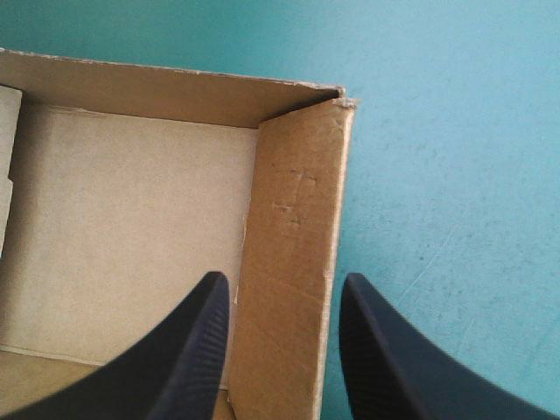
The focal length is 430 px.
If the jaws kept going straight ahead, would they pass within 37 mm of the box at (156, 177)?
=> No
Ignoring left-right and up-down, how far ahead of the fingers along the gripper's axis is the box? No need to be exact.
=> ~183 mm
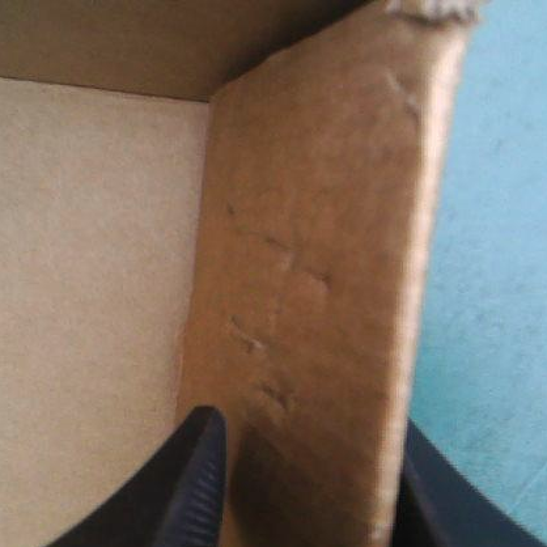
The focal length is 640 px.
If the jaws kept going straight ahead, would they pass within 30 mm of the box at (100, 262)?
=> No
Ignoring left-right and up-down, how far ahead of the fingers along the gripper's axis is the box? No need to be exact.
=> ~78 mm
